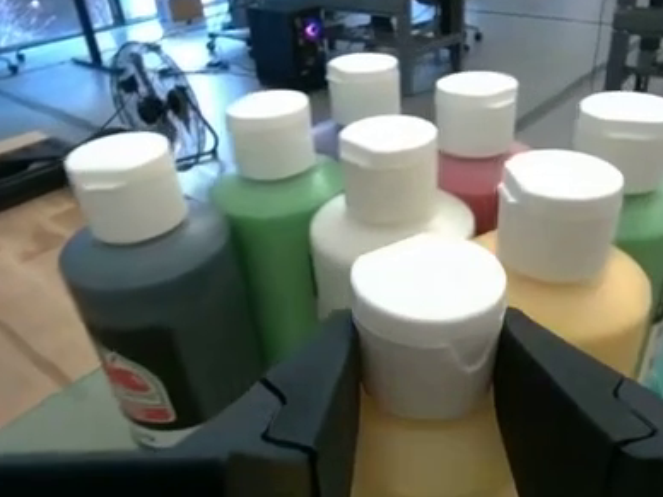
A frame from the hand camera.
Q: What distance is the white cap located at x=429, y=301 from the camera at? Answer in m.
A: 0.090 m
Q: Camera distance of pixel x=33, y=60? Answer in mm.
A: 4243 mm
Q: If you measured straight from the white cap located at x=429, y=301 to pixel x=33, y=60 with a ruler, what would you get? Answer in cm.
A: 489.7 cm
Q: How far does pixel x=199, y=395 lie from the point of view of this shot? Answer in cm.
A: 17.6 cm
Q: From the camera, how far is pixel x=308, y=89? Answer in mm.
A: 3316 mm
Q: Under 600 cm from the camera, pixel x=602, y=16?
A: yes
